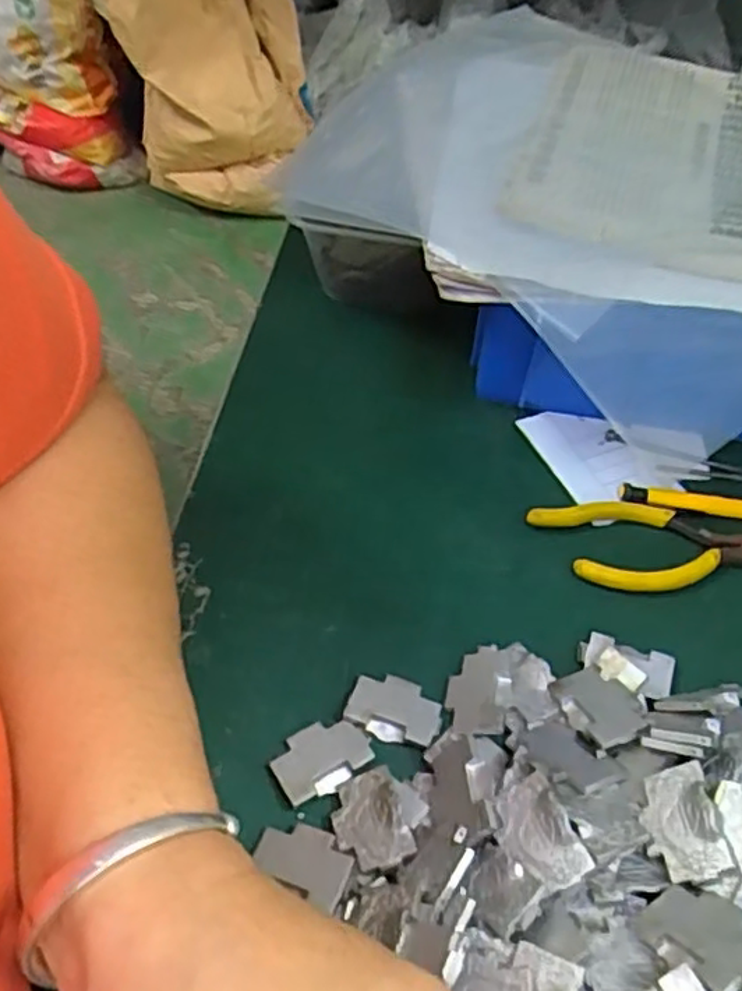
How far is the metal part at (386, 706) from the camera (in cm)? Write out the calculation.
Endpoints: (342, 712), (441, 712)
True size ≈ 3.9 cm
Size in the image = 441 − 342 = 99 px
Focal length ≈ 780 px
Depth = focal length × true size / size in the image = 780 × 3.9 / 99 = 30.7 cm
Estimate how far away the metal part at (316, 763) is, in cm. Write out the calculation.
Endpoints: (278, 784), (365, 733)
True size ≈ 3.8 cm
Size in the image = √((365 − 278)² + (784 − 733)²) = 101 px
Depth = focal length × true size / size in the image = 780 × 3.8 / 101 = 29.3 cm
